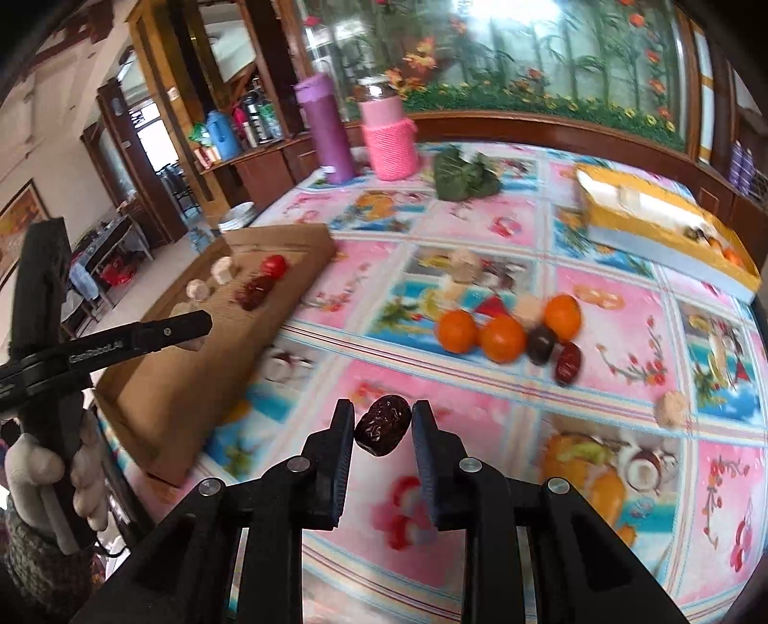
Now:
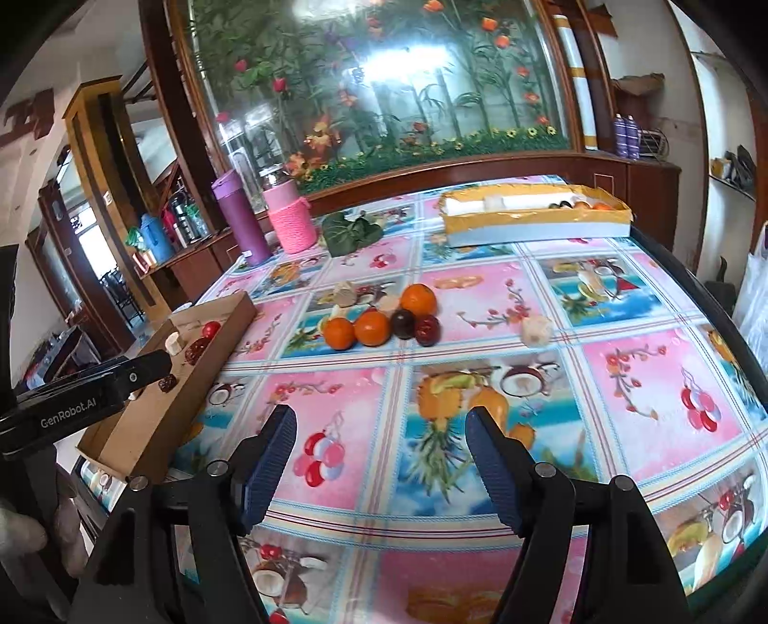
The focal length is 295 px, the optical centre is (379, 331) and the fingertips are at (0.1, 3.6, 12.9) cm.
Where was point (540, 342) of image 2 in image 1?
[672, 427]
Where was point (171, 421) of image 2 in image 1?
[213, 386]
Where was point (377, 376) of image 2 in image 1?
[497, 411]
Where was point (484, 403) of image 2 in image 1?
[605, 489]
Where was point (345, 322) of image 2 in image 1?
[467, 319]
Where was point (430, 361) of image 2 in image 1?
[562, 409]
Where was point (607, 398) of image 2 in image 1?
[696, 514]
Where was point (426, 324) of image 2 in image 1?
[571, 361]
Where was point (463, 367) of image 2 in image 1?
[596, 432]
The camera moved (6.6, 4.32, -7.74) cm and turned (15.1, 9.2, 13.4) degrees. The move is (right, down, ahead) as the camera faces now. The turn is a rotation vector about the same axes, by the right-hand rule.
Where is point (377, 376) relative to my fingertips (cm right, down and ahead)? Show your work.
In image 1: (497, 411)
Lens distortion: too large to triangulate
Depth ≈ 24.5 cm
Right of the camera = (x - centre x) * depth / focal length = (377 - 379) * 24.5 / 295 = -0.2 cm
Down from the camera = (y - centre y) * depth / focal length = (376 - 331) * 24.5 / 295 = 3.7 cm
Offset = (right, down, depth) - fingertips = (-0.2, 3.7, 24.5) - (0.1, 3.6, 12.9) = (-0.3, 0.1, 11.6) cm
Would closing now pinch that exact spot? no
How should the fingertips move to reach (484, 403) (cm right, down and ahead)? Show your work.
In image 1: (605, 489)
Lens distortion: too large to triangulate
Depth ≈ 19.3 cm
Right of the camera ≈ 7.3 cm
Down from the camera ≈ 5.1 cm
Offset = (right, down, depth) - fingertips = (7.3, 5.1, 19.3) - (0.1, 3.6, 12.9) = (7.2, 1.5, 6.4) cm
Would closing now pinch that exact spot? no
